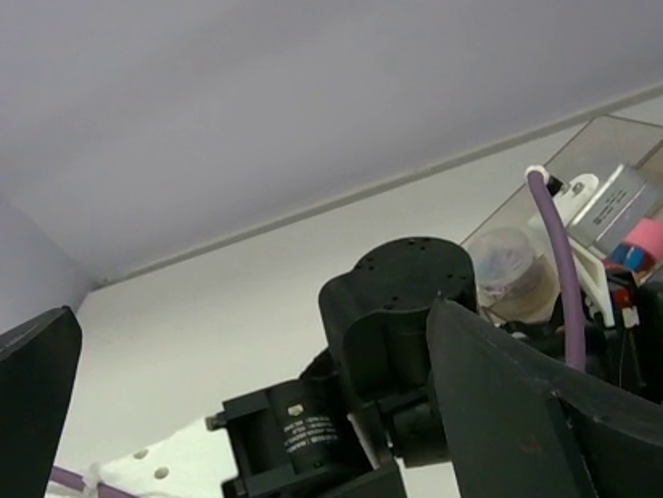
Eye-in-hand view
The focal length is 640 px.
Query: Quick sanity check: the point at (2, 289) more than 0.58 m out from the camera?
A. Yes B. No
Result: A
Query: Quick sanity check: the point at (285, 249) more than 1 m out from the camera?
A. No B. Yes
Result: A
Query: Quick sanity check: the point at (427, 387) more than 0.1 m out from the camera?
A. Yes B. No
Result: A
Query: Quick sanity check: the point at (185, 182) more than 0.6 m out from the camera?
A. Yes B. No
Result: A
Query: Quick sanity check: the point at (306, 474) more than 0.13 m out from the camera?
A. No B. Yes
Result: B
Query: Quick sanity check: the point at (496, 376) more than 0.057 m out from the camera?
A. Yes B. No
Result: A
